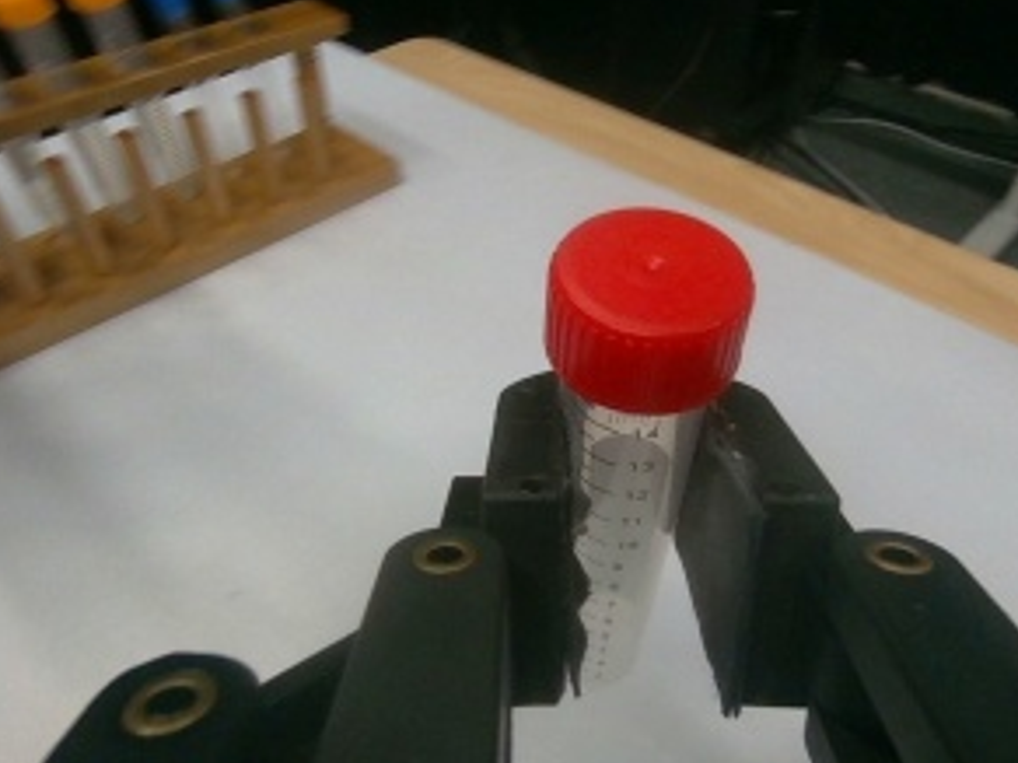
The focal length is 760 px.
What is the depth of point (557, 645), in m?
0.080
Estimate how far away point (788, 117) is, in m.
1.662
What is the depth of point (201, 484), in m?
0.286
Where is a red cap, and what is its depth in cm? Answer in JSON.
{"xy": [648, 274], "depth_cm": 7.0}
